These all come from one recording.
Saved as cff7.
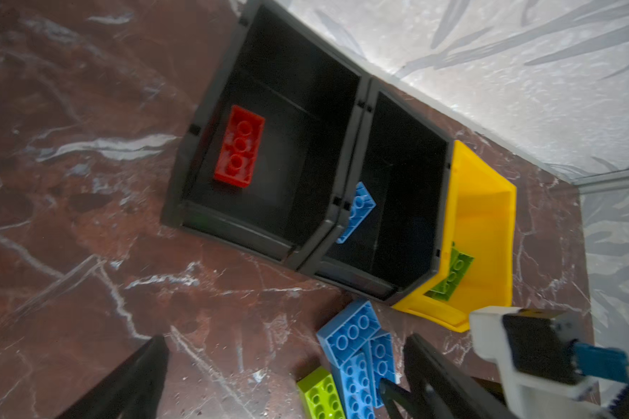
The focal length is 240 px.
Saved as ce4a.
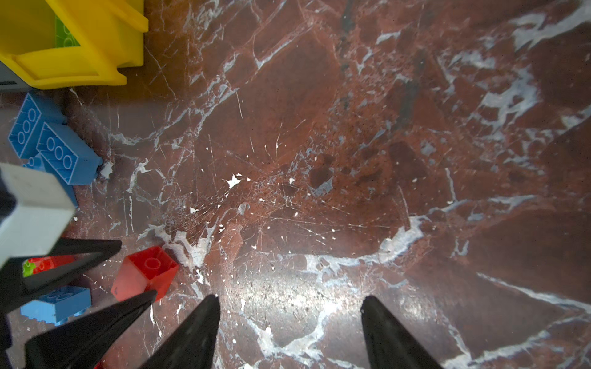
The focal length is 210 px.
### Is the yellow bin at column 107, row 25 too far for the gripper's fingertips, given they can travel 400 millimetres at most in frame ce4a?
no

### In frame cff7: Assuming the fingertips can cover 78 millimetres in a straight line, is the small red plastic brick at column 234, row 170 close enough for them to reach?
no

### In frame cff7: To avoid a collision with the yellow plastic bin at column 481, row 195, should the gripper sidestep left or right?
left

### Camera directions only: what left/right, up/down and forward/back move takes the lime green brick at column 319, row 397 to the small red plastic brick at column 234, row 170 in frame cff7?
left by 78 millimetres, up by 196 millimetres and back by 7 millimetres

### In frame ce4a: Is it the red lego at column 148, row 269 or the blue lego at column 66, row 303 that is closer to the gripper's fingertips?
the red lego

